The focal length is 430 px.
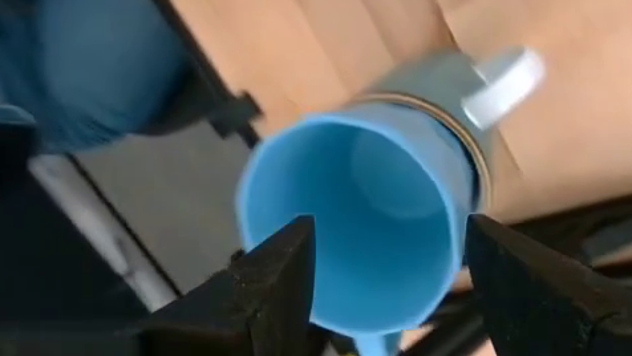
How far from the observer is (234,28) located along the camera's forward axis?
1.130 feet

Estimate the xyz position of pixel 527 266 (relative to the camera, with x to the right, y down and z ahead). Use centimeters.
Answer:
(3.8, 1.6, 7.4)

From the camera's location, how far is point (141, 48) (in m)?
0.548

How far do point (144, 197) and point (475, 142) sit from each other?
170.9cm

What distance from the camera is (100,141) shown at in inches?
25.43

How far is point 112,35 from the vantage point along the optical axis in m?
0.536

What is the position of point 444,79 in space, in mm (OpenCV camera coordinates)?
(67, -52, 219)

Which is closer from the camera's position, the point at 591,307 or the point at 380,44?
the point at 591,307

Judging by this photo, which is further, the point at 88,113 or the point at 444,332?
the point at 88,113

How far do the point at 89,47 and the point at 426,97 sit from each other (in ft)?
1.651

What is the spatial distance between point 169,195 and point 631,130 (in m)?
1.584

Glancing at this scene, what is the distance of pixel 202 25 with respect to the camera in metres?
0.357

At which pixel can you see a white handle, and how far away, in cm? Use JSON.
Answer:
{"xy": [506, 80], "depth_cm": 17.6}

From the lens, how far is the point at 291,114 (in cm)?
36.5

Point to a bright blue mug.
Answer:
(357,219)

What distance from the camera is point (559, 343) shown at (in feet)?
0.216

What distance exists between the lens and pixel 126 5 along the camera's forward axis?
0.514 metres

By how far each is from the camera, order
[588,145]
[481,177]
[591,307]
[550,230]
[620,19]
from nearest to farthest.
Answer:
[591,307]
[481,177]
[620,19]
[588,145]
[550,230]

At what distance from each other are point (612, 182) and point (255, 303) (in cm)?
29.5
